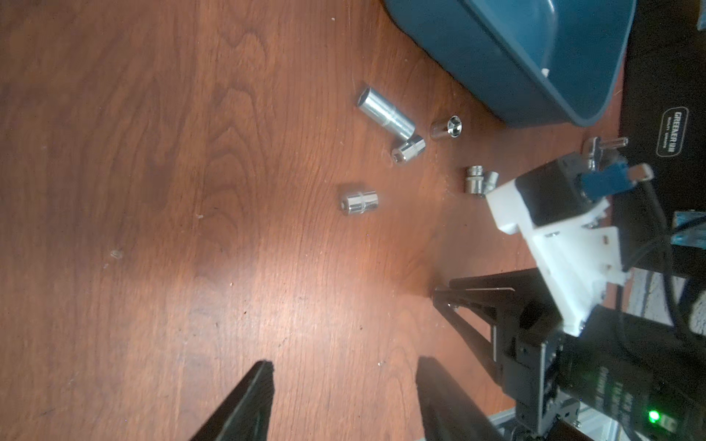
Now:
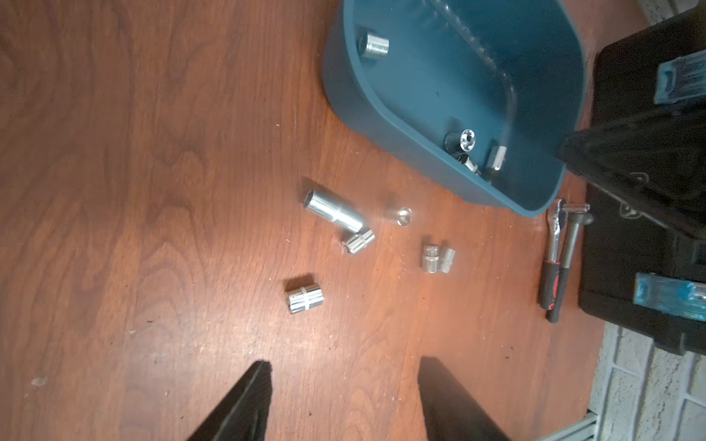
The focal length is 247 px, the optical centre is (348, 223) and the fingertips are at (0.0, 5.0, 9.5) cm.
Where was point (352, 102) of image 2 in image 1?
out of view
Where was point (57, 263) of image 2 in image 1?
[131, 134]
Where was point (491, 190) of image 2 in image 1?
[550, 86]
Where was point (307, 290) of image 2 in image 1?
[363, 193]
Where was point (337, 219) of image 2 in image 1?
[391, 122]
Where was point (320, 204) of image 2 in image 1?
[375, 103]
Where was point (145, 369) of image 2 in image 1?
[212, 257]
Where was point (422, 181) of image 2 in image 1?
[466, 100]
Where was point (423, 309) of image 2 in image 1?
[465, 237]
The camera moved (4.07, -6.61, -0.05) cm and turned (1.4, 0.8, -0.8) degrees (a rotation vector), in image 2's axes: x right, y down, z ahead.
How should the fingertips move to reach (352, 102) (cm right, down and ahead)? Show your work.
Same point in image 1: out of view, so can't triangulate
Estimated depth ≈ 15.5 cm
Right of the camera ≈ 0.2 cm
Down from the camera ≈ -7.1 cm
Offset = (right, down, depth) - fingertips = (0.2, -7.1, 15.5) - (0.0, 5.0, 9.5) = (0.2, -12.1, 6.0) cm
Between the fingers? no
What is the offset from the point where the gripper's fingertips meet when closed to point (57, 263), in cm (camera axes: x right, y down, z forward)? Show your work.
Same point in image 1: (131, 134)
Lens distortion: small
Without the rotation = (131, 134) rotated by (-1.4, -0.8, 0.8) degrees = (128, 137)
Parallax in y = 137 - 263 = -126 px
Pixels from centre = 137 - 223 = -86 px
Depth = (focal length * move down - pixels from centre * move ahead) / parallax = (247 * (-6.61) - (-86) * (-0.05)) / (-126) = (-1632.67 - 4.3) / (-126) = -1636.97 / (-126) = 13.0 cm
Right of the camera ≈ -15.4 cm
Down from the camera ≈ 1.9 cm
Offset = (right, down, depth) - fingertips = (-15.4, 1.9, 13.0) - (0.0, 5.0, 9.5) = (-15.4, -3.1, 3.5) cm
Between the fingers? no
